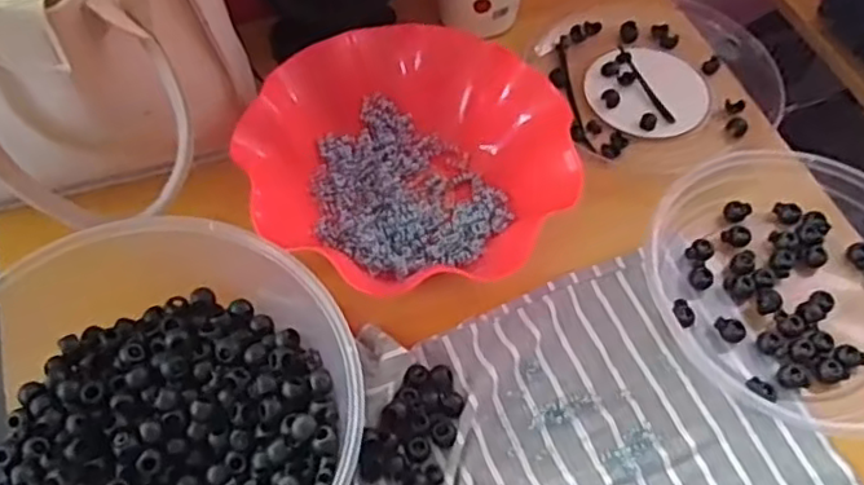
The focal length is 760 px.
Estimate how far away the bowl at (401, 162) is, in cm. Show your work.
Edges: (231, 158), (580, 158)
Real span ≈ 24.9 cm
Span in pixels = 580 - 231 = 349 px
Depth = focal length × real span / span in pixels = 760 × 24.9 / 349 = 54.2 cm
